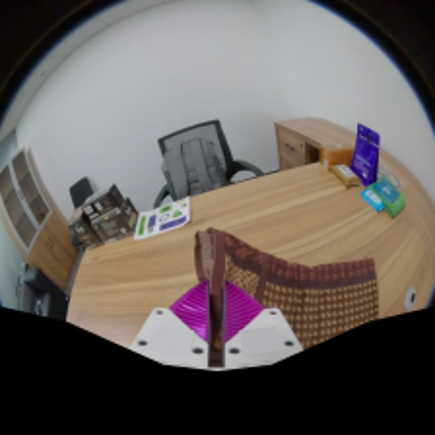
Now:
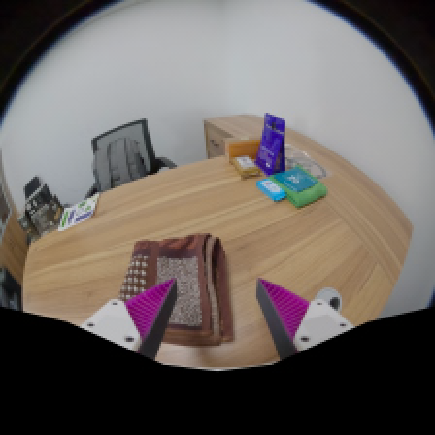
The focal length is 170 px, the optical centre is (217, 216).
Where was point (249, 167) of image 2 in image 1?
[352, 177]
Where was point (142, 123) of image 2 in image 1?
[215, 123]
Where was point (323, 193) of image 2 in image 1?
[404, 203]
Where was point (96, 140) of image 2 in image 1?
[163, 140]
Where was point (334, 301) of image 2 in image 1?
[413, 296]
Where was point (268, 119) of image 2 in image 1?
[362, 130]
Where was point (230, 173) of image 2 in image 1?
[334, 181]
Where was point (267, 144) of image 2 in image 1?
[362, 154]
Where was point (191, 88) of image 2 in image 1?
[253, 89]
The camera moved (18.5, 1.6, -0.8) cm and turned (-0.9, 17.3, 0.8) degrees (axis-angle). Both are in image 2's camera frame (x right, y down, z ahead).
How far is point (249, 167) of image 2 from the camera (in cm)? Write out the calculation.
Match in image 1: (352, 177)
Lens distortion: too large to triangulate
Depth by eye ≈ 51.3 cm
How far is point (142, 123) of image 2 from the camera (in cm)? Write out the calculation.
Match in image 1: (215, 123)
Lens distortion: too large to triangulate
Depth by eye ≈ 90.6 cm
